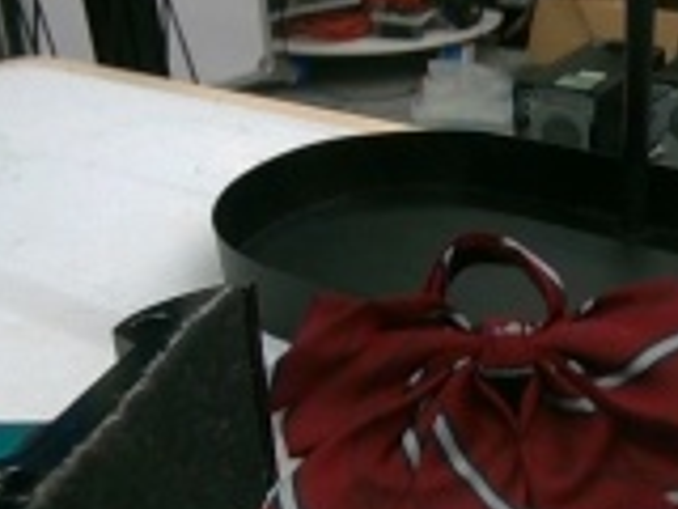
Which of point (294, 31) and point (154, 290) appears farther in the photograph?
point (294, 31)

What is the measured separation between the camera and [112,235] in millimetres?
443

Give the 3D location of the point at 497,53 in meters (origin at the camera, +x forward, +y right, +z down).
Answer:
(3.159, 0.549, -0.693)

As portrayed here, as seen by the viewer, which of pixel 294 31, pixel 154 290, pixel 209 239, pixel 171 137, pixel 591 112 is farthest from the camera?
pixel 294 31

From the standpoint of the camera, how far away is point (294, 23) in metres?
2.948

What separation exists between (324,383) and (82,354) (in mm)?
121

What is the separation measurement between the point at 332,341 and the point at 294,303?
0.068 m

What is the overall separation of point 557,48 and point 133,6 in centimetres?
169.6

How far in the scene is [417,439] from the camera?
25.1cm

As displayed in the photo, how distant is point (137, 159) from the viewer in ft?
1.760

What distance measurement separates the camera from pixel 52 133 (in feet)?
1.930

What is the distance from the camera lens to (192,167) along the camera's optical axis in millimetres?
516

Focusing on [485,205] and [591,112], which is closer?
[485,205]

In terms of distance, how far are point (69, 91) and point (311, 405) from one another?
0.463m

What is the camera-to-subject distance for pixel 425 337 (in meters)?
0.259

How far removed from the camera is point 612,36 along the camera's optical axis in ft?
8.699

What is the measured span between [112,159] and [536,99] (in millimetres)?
1220

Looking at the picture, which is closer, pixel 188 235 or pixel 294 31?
pixel 188 235

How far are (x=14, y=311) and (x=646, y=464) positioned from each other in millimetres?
250

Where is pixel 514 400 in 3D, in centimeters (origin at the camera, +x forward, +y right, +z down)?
(25.4, 4.9, 4.1)

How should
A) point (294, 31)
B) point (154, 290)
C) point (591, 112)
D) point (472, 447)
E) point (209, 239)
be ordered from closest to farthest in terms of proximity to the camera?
1. point (472, 447)
2. point (154, 290)
3. point (209, 239)
4. point (591, 112)
5. point (294, 31)

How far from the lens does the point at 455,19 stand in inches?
120.62

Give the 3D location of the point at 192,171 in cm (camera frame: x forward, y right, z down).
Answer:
(51.1, -7.2, -4.2)
